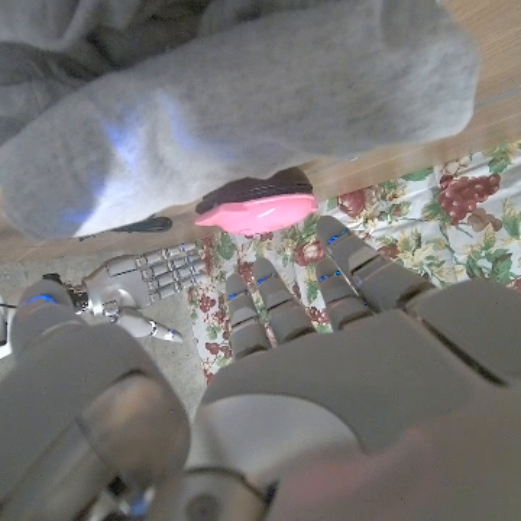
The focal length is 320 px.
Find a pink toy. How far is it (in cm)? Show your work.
Pixel: (255, 203)
Endpoints: (198, 217), (312, 193)
Size in pixels = √((312 − 198)² + (217 − 193)²) = 116 px
True size ≈ 13.6 cm
Depth = focal length × true size / size in pixels = 320 × 13.6 / 116 = 37.5 cm
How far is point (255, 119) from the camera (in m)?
0.101
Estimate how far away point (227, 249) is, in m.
1.063
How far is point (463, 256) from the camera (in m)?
0.550
